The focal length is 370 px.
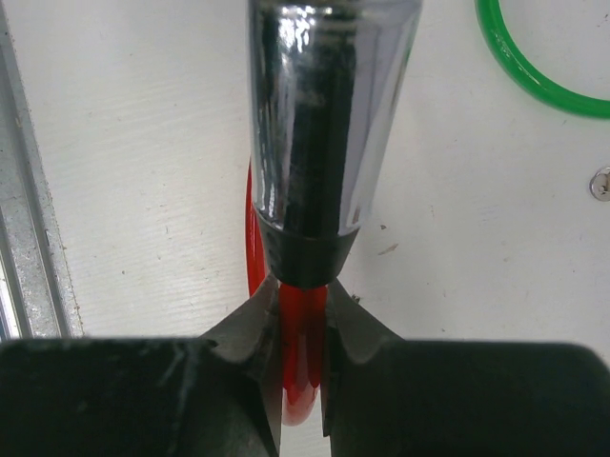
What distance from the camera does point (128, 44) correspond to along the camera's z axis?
261mm

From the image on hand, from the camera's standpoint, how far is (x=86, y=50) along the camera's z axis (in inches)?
10.30

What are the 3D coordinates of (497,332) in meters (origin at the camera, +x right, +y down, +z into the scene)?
(0.137, 0.073, 0.265)

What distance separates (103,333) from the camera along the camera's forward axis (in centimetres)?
27.2

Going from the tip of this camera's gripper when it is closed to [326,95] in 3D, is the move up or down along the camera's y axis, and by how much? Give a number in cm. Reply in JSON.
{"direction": "up", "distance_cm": 3.8}

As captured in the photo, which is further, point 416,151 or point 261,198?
point 416,151

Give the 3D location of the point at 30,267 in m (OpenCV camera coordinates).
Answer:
(-0.205, 0.027, 0.273)

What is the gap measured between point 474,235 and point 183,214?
0.208 m

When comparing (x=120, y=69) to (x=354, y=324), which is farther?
(x=120, y=69)

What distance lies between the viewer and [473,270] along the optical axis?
26.3 centimetres

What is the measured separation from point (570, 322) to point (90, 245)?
0.351m

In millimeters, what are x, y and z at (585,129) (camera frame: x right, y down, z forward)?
(195, -71, 256)

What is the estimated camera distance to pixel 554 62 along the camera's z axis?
10.01 inches

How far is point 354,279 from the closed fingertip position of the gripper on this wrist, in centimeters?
12.2

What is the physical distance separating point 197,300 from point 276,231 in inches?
8.23

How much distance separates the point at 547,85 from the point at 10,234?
0.396m

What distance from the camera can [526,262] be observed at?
0.858 ft

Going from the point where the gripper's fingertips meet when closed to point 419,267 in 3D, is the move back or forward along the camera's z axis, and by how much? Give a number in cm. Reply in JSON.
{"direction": "forward", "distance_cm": 11.4}

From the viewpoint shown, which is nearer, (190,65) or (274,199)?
(274,199)

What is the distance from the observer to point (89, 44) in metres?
0.261

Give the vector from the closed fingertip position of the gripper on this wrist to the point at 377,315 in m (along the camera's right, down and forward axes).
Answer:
(0.053, 0.043, 0.117)

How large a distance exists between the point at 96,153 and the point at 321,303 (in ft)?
0.783

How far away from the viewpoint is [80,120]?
0.264 meters

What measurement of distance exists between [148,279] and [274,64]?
24.8 centimetres

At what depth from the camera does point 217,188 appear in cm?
26.4
